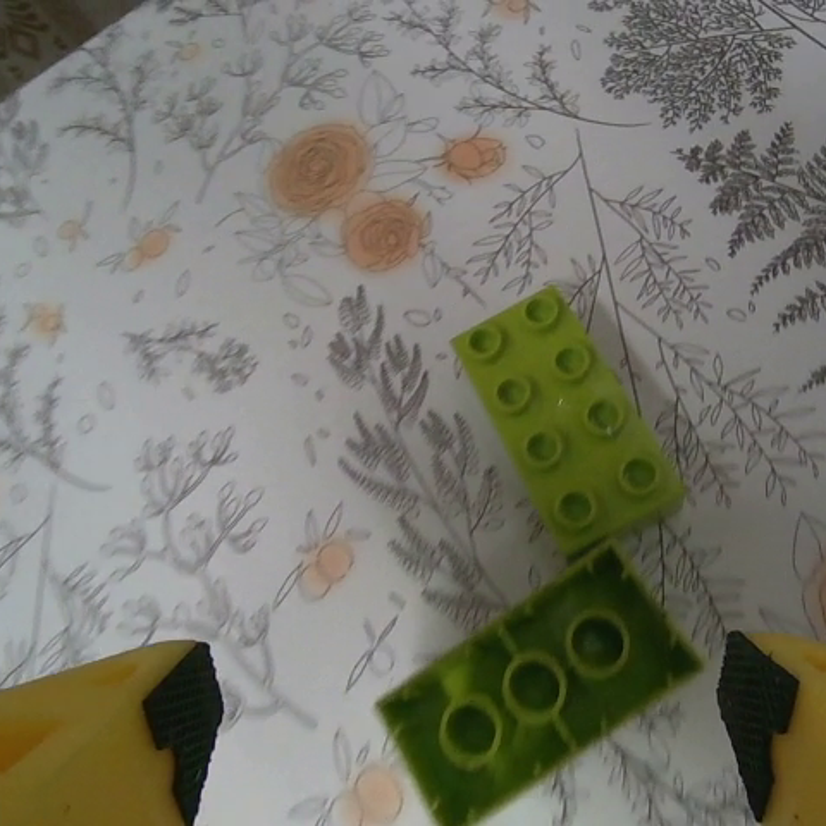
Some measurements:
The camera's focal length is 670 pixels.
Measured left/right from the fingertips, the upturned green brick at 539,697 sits 0.016 m right.
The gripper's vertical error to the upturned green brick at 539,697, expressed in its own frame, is 0.042 m down.
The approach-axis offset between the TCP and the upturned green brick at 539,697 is 0.033 m.
